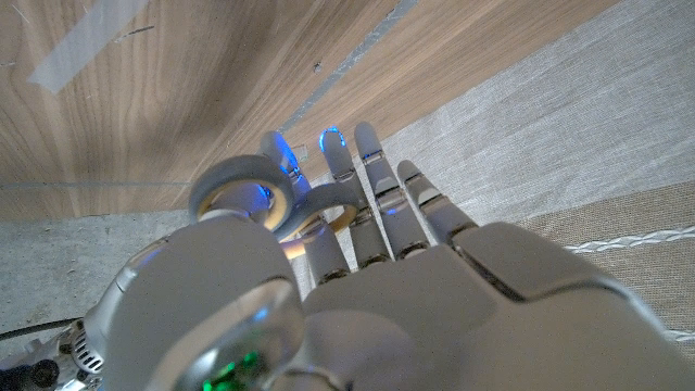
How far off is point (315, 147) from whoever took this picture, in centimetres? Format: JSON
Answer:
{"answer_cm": 52.8}
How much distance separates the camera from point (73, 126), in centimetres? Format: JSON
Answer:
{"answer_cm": 28.8}
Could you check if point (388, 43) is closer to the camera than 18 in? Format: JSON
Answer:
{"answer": true}
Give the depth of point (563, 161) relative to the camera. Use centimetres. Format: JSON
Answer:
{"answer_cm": 36.1}
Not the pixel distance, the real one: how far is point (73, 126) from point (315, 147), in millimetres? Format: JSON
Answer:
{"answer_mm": 356}
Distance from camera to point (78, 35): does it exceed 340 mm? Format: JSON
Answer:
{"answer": false}
